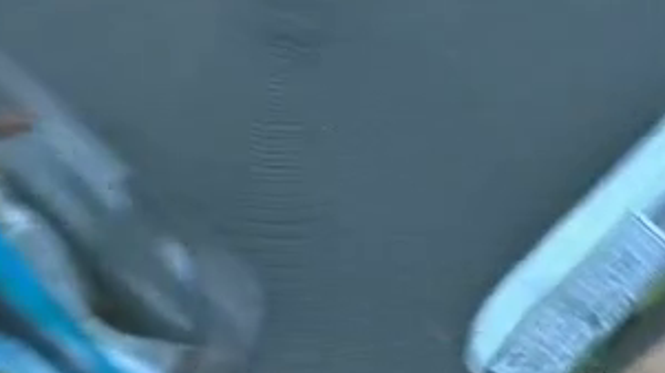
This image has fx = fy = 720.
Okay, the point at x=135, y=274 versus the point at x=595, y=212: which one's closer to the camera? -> The point at x=595, y=212.
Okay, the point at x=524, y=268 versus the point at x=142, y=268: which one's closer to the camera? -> The point at x=524, y=268.
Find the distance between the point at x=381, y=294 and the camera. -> Approx. 27 centimeters.
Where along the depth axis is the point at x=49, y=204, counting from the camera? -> Approx. 29 centimeters.
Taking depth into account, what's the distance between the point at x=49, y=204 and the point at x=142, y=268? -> Approx. 5 centimeters.
